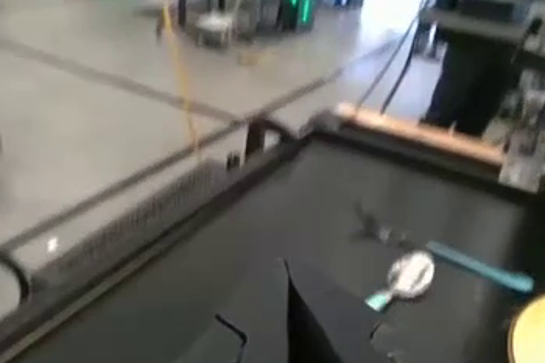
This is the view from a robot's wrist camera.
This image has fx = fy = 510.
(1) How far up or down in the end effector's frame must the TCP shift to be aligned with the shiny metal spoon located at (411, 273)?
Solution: 0.192 m down
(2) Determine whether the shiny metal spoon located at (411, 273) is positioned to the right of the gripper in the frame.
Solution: yes
